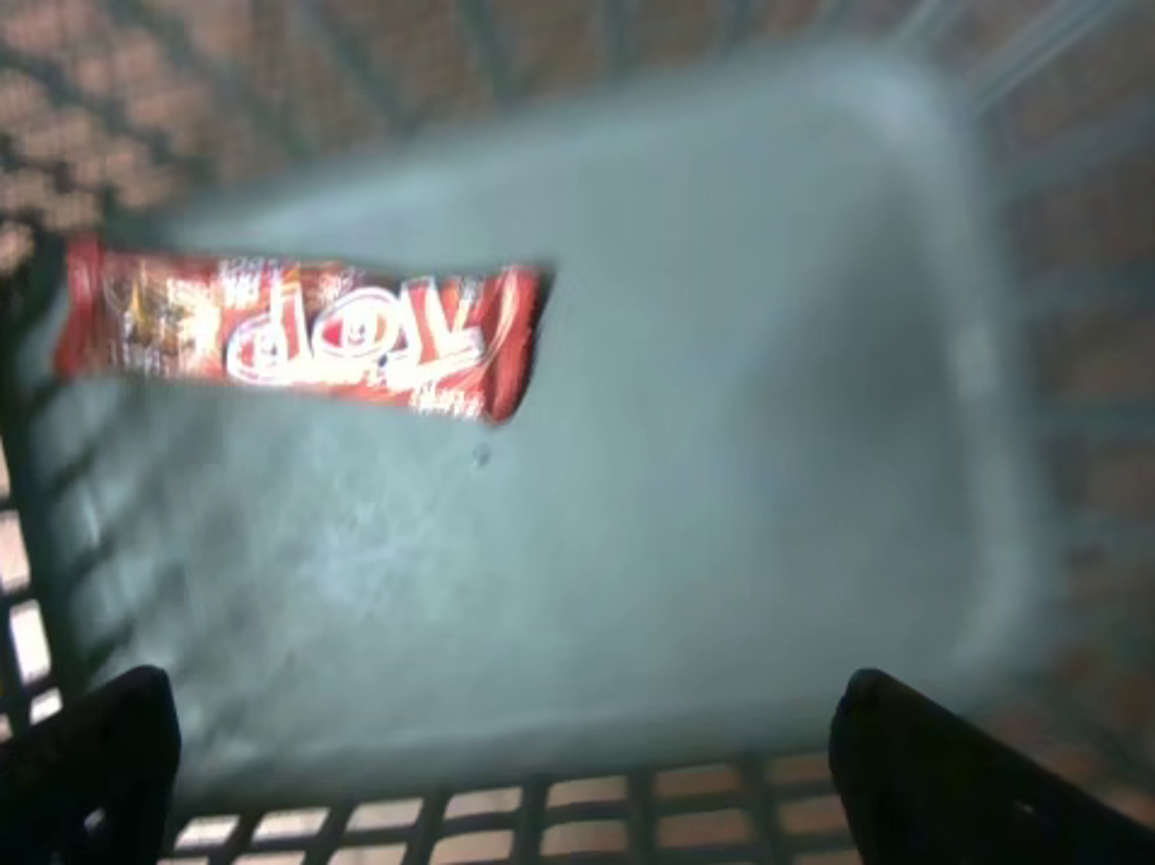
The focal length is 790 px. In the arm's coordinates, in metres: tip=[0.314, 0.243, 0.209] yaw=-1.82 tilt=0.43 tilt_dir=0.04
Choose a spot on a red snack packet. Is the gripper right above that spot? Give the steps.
Red snack packet: at (259, 322)
Going straight down, the gripper lands at: (562, 508)
Error right in the picture ≈ -0.107 m
Error up in the picture ≈ 0.064 m
Picture right, in the arm's axes = (cos(yaw), sin(yaw)) = (cos(-1.82), sin(-1.82)) = (-0.247, -0.969)
Picture up, in the arm's axes = (-sin(yaw), cos(yaw)) = (0.969, -0.247)
Move = error right · picture right + error up · picture up = -0.107 · (-0.247, -0.969) + 0.064 · (0.969, -0.247) = (0.088, 0.088) m
New position = tip + move = (0.314, 0.243) + (0.088, 0.088) = (0.402, 0.331) m
Distance to move = √(0.088² + 0.088²) = 0.124 m
Lined up (within 0.02 m)? 0.124 ≥ 0.02, so no
